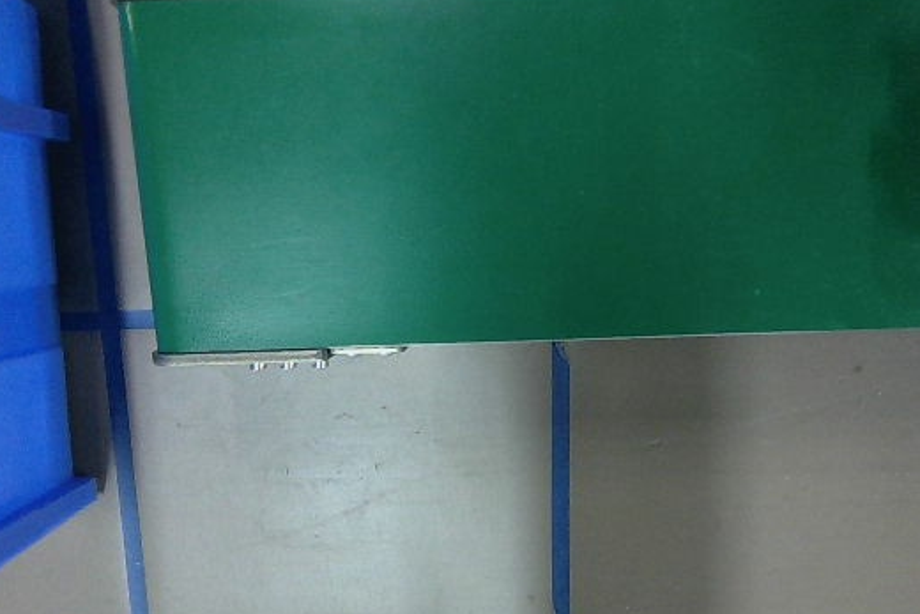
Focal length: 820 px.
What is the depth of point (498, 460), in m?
0.45
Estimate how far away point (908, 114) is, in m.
0.35
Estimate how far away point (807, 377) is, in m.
0.45
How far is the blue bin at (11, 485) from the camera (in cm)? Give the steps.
Real size ≈ 25.8 cm
Edge pixels: (21, 0), (21, 551)
Size in pixels = 551 − 0 = 551 px
Distance from the camera = focal length × real size / size in pixels = 820 × 25.8 / 551 = 38.4 cm
